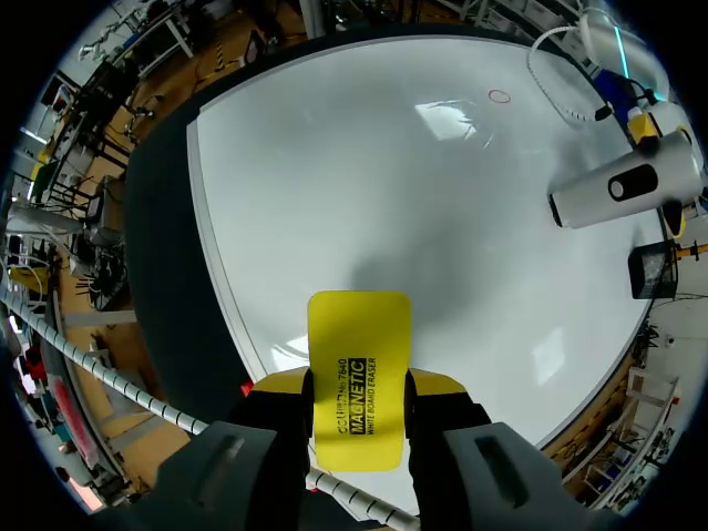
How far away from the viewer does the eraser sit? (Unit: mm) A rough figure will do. 98 millimetres
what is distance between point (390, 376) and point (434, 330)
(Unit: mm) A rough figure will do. 89 millimetres
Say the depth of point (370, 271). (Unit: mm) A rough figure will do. 181 millimetres
